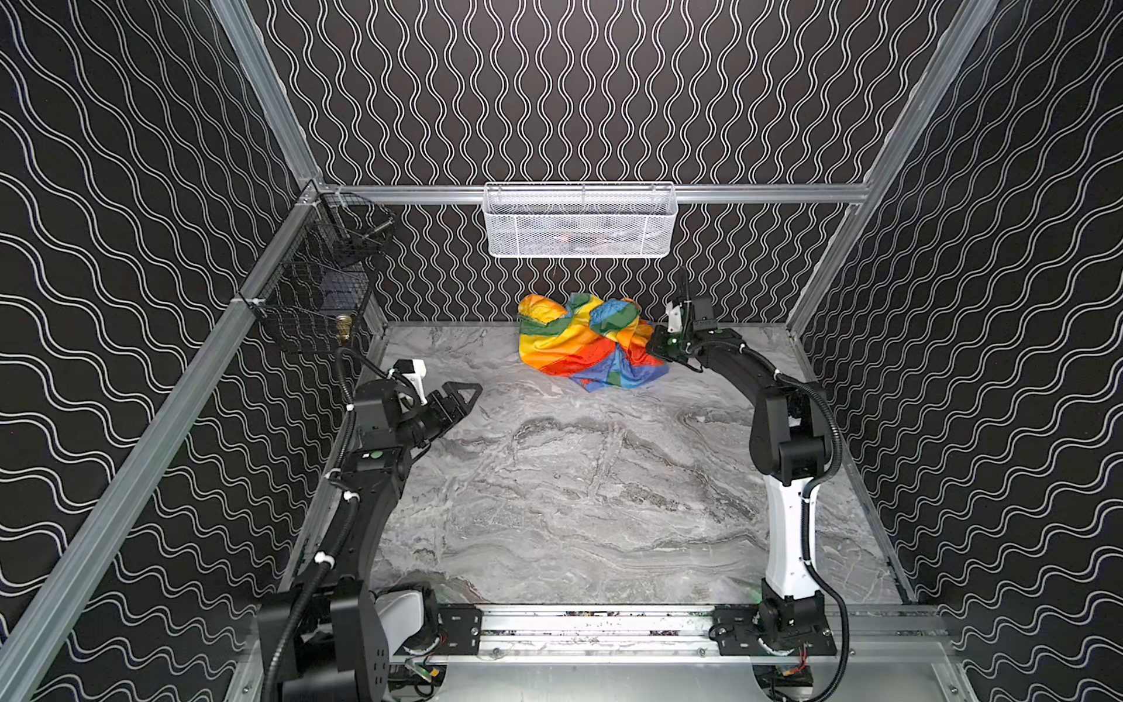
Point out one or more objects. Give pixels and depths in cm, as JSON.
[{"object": "small brass object", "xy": [344, 321], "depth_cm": 82.5}, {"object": "white wire mesh basket", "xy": [577, 222], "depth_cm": 61.6}, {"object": "black wire basket", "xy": [311, 299], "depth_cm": 94.5}, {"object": "aluminium base rail", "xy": [529, 634], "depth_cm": 76.8}]
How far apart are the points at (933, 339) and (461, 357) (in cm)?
100.6
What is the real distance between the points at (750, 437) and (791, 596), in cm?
24.2
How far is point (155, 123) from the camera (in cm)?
57.3
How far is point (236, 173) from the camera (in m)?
0.726
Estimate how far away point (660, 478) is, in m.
0.939
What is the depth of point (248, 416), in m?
0.751
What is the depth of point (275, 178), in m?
0.832
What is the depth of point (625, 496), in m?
0.913
